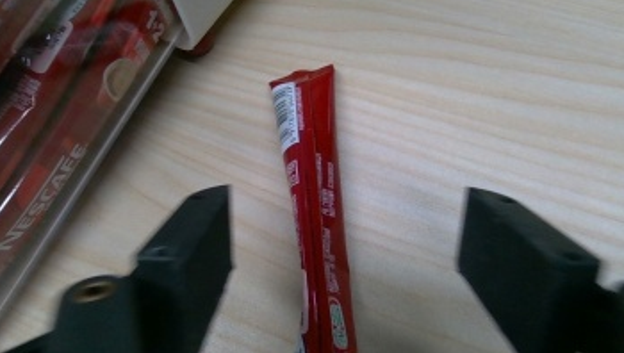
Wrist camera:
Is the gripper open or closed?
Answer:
It is open
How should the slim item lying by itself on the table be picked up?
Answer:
Gently, across its narrow width
Tell me if point (580, 323) is nearer to the camera than 20 cm. Return a boolean.
Answer:
True
Is distance camera to the red stick sachet @ (318, 238) smaller than 20 cm? Return a boolean.
Answer:
True
What distance is point (548, 200) from the camera at?
Answer:
13.2 cm
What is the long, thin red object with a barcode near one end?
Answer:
It is a stick-shaped sachet.
Tell me the distance between point (603, 22) and the red stick sachet @ (318, 238).
Answer:
15.3 cm
